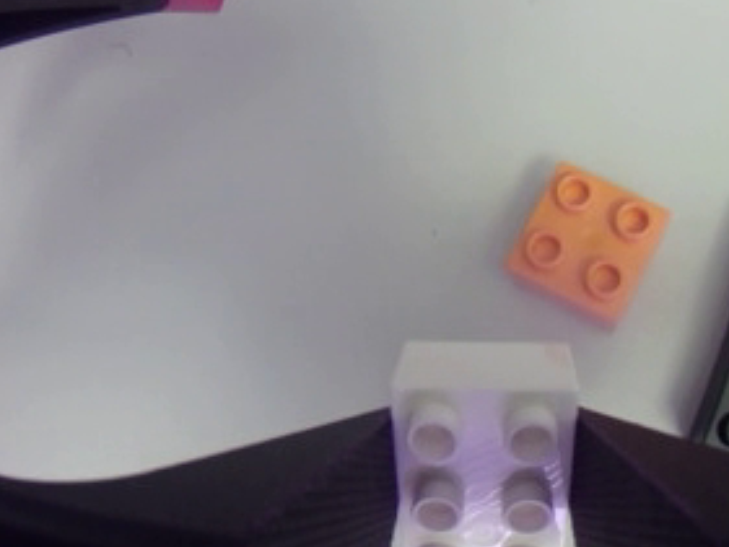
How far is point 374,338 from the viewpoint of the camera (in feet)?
0.55

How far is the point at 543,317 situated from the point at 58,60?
0.856ft

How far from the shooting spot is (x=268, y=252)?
18.7cm

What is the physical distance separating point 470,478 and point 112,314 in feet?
0.52

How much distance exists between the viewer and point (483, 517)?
0.10 m

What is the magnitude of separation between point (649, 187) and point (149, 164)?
0.18 meters

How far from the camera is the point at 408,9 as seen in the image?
190mm

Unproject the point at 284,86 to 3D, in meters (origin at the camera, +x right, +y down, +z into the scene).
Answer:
(-0.030, -0.065, 0.200)

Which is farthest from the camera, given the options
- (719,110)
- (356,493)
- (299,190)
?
(299,190)

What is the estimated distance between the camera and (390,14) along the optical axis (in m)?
0.19

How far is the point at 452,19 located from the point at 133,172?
5.19 inches

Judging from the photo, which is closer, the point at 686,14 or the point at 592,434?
the point at 592,434

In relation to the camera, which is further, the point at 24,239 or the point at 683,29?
the point at 24,239

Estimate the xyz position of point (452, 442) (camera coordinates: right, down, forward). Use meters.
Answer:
(0.014, 0.029, 0.097)

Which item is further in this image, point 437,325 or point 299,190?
point 299,190

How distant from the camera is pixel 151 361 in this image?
19.6 centimetres

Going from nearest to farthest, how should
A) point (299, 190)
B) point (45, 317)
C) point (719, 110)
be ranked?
point (719, 110), point (299, 190), point (45, 317)

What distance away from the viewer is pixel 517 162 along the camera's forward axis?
6.48 inches

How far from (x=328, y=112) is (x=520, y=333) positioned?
95 millimetres

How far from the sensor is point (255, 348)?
182 mm

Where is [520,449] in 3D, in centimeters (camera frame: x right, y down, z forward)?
(2.6, 3.0, 9.5)

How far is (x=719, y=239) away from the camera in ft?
0.46

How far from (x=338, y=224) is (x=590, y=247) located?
0.08m
